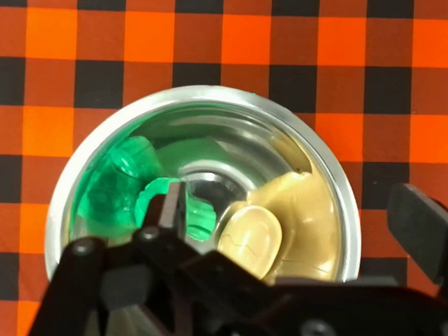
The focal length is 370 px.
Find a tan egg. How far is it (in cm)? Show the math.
Pixel: (252, 234)
Edges: (229, 220), (276, 254)
Apparent span = √((276 - 229)² + (254 - 220)²) = 58 px
Physical span ≈ 4.2 cm
Depth = focal length × physical span / apparent span = 370 × 4.2 / 58 = 26.8 cm
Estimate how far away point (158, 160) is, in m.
0.30
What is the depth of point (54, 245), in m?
0.24
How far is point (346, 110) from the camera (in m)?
0.32
